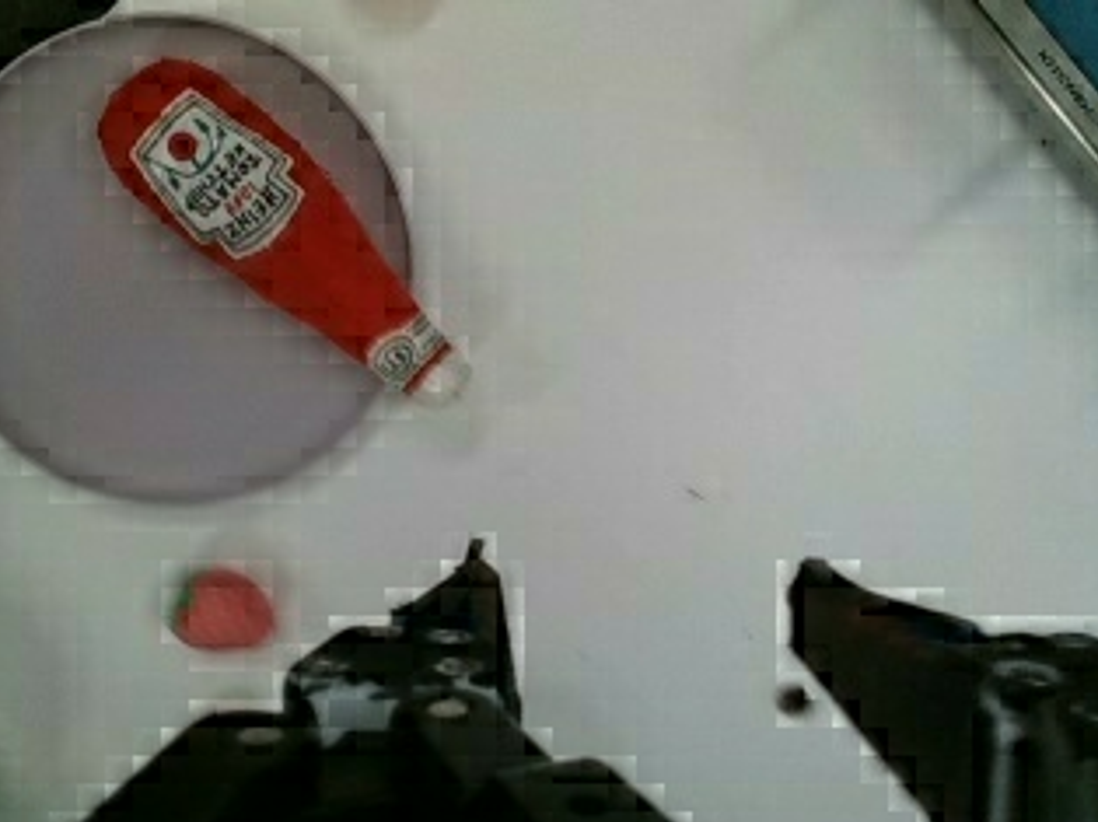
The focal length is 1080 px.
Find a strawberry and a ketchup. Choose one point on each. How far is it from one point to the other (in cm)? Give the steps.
Strawberry: at (222, 610), depth: about 53.9 cm
Ketchup: at (264, 218), depth: about 50.4 cm
Gap in the image plane: about 19.1 cm
Depth gap = 53.9 - 50.4 = 3.5 cm
Distance = sqrt(gap in the image plane^2 + depth gap^2) = sqrt(19.1^2 + 3.5^2) = 19.4 cm
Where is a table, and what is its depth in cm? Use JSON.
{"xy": [767, 316], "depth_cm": 56.6}
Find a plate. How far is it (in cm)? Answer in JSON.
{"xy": [61, 351], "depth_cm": 54.2}
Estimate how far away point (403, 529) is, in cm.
55.6
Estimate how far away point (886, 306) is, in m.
0.57
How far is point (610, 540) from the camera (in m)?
0.56
